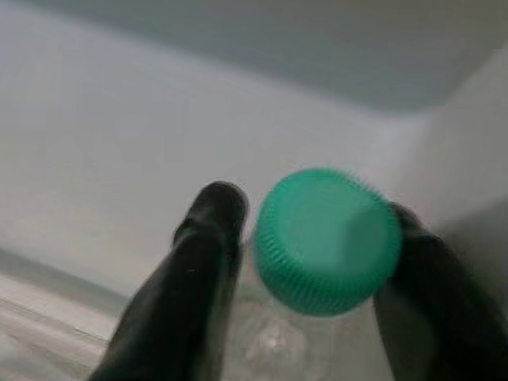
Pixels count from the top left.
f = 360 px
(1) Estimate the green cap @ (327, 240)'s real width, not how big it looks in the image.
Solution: 3.1 cm
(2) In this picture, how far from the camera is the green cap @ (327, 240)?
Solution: 7.5 cm
